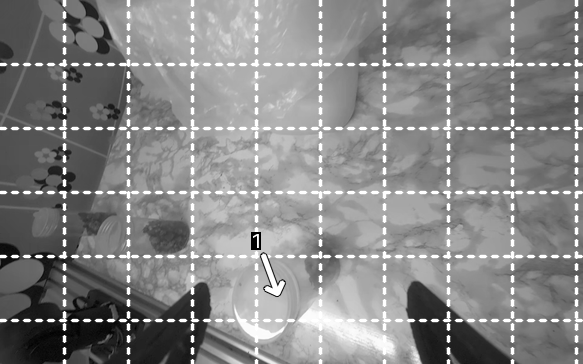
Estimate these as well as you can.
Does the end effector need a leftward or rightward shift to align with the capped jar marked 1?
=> Left, judging by the image.
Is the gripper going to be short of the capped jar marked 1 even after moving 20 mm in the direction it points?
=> Yes.
